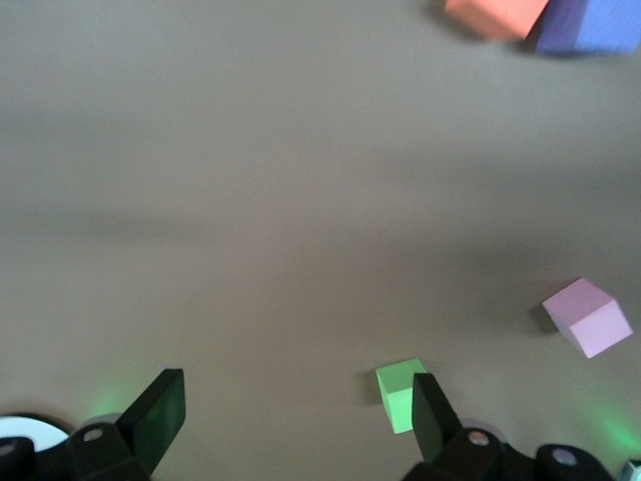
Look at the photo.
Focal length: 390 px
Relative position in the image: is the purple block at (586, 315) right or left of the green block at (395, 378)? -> right
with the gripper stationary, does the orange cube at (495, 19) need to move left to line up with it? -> yes
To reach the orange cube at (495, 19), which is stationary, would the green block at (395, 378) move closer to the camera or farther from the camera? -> closer
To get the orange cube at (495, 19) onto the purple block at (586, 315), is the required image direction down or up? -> down
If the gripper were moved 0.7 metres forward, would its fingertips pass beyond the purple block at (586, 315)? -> yes
